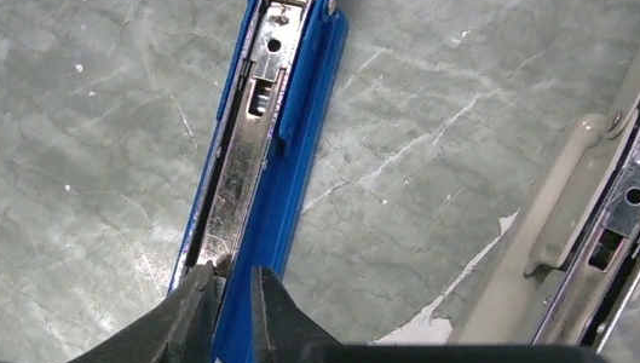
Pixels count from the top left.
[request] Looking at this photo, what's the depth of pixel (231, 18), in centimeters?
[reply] Approximately 18cm.
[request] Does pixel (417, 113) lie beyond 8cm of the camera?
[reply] Yes.
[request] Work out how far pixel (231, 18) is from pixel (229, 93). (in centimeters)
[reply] Approximately 4cm.
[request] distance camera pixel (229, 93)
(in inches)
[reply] Approximately 6in.
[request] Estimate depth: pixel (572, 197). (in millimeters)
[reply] Approximately 154mm.
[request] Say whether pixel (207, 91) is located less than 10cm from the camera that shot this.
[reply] No.
